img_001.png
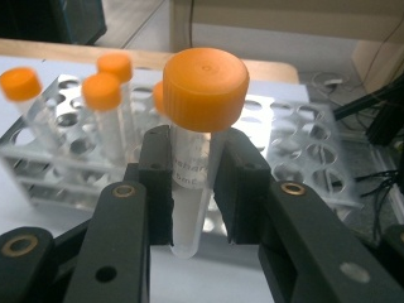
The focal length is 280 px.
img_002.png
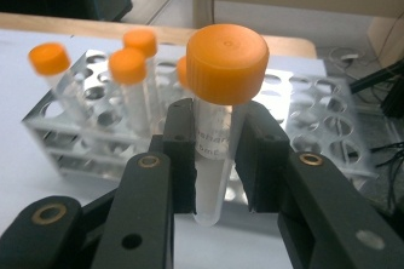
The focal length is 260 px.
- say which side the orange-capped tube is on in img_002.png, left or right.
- left
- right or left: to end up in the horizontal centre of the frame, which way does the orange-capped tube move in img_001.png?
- right
